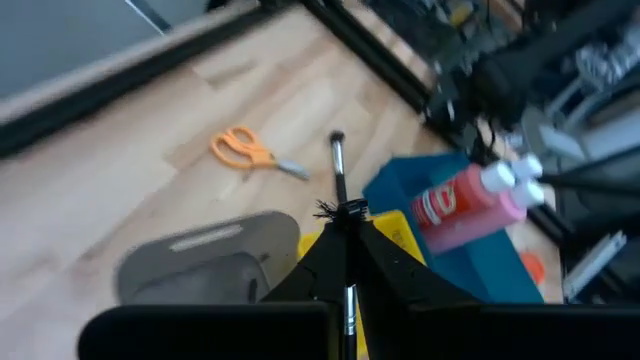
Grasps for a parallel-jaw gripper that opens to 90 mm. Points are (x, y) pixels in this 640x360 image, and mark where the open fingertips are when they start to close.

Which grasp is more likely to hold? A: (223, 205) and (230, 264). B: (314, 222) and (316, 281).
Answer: A

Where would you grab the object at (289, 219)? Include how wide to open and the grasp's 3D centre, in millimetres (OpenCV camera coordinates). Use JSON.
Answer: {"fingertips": [[213, 206], [222, 268]], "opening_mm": 54, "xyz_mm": [-87, 45, 271]}

